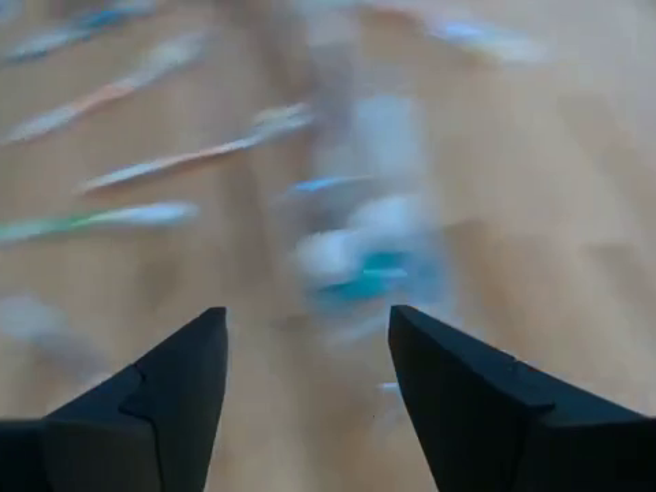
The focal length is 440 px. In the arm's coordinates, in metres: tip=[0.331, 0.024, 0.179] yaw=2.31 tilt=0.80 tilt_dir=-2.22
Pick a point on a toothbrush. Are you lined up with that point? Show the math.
Toothbrush: at (178, 52)
Spot straight below the gripper: (347, 396)
Error right in the image ≈ -0.132 m
Error up in the image ≈ 0.300 m
Image right, in the arm's axes = (cos(yaw), sin(yaw)) = (cos(2.31), sin(2.31)) = (-0.674, 0.739)
Image up, in the arm's axes = (-sin(yaw), cos(yaw)) = (-0.739, -0.674)
Move = error right × image right + error up × image up = -0.132 × (-0.674, 0.739) + 0.300 × (-0.739, -0.674) = (-0.133, -0.300) m
New position = tip + move = (0.331, 0.024) + (-0.133, -0.300) = (0.198, -0.276) m
Length of the move = √((-0.133)² + (-0.300)²) = 0.328 m
Lined up (within 0.02 m)? 0.328 ≥ 0.02, so no
